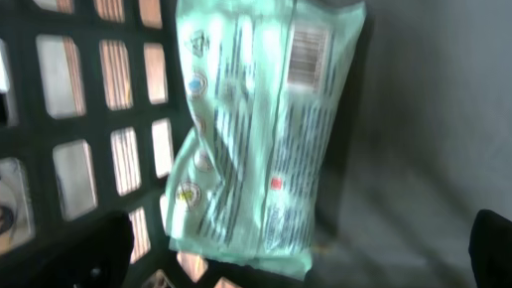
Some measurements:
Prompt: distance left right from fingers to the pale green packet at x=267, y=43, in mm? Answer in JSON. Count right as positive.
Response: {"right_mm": -11}

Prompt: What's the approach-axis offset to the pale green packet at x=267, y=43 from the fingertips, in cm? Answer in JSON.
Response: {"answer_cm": 6.6}

